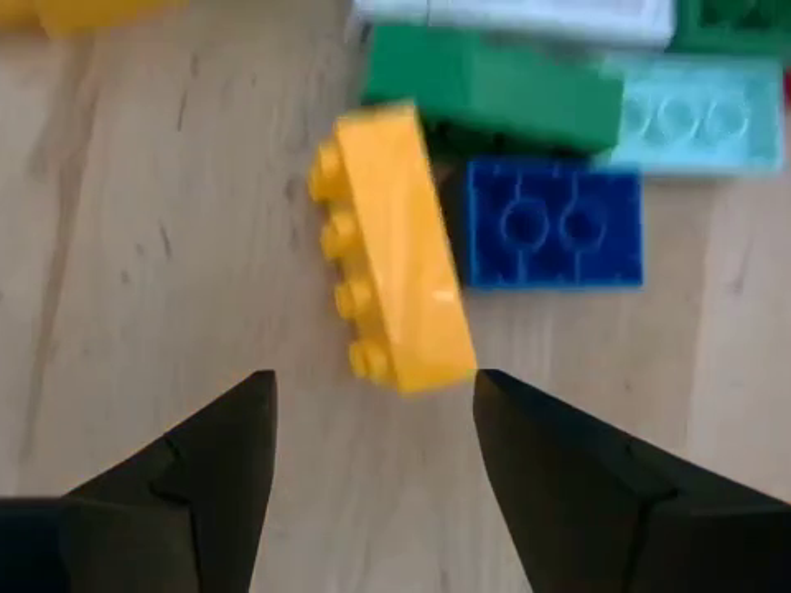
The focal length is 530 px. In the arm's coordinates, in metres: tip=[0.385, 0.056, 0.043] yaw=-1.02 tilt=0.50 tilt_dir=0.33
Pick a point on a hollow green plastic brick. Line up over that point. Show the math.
Hollow green plastic brick: pixel (788, 30)
Going straight down, the gripper lands at: (346, 383)
Offset right in the image ≈ 0.123 m
Offset up in the image ≈ 0.098 m
Image right, in the arm's axes = (cos(yaw), sin(yaw)) = (cos(-1.02), sin(-1.02)) = (0.523, -0.852)
Image up, in the arm's axes = (-sin(yaw), cos(yaw)) = (0.852, 0.523)
Move = offset right · image right + offset up · image up = 0.123 · (0.523, -0.852) + 0.098 · (0.852, 0.523) = (0.148, -0.054) m
Target = tip + move = (0.385, 0.056) + (0.148, -0.054) = (0.533, 0.002) m
Distance to move = √(0.148² + (-0.054)²) = 0.158 m
Already lined up (within 0.02 m)? 0.158 ≥ 0.02, so no
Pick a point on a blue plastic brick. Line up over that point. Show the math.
Blue plastic brick: pixel (554, 229)
Going straight down, the gripper lands at: (346, 383)
Offset right in the image ≈ 0.051 m
Offset up in the image ≈ 0.039 m
Image right, in the arm's axes = (cos(yaw), sin(yaw)) = (cos(-1.02), sin(-1.02)) = (0.523, -0.852)
Image up, in the arm's axes = (-sin(yaw), cos(yaw)) = (0.852, 0.523)
Move = offset right · image right + offset up · image up = 0.051 · (0.523, -0.852) + 0.039 · (0.852, 0.523) = (0.060, -0.023) m
Target = tip + move = (0.385, 0.056) + (0.060, -0.023) = (0.445, 0.033) m
Distance to move = √(0.060² + (-0.023)²) = 0.064 m
Already lined up (within 0.02 m)? 0.064 ≥ 0.02, so no
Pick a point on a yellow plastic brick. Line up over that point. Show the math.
Yellow plastic brick: pixel (384, 241)
Going straight down, the gripper lands at: (346, 383)
Offset right in the image ≈ 0.003 m
Offset up in the image ≈ 0.032 m
Image right, in the arm's axes = (cos(yaw), sin(yaw)) = (cos(-1.02), sin(-1.02)) = (0.523, -0.852)
Image up, in the arm's axes = (-sin(yaw), cos(yaw)) = (0.852, 0.523)
Move = offset right · image right + offset up · image up = 0.003 · (0.523, -0.852) + 0.032 · (0.852, 0.523) = (0.029, 0.014) m
Target = tip + move = (0.385, 0.056) + (0.029, 0.014) = (0.414, 0.070) m
Distance to move = √(0.029² + 0.014²) = 0.032 m
Already lined up (within 0.02 m)? 0.032 ≥ 0.02, so no
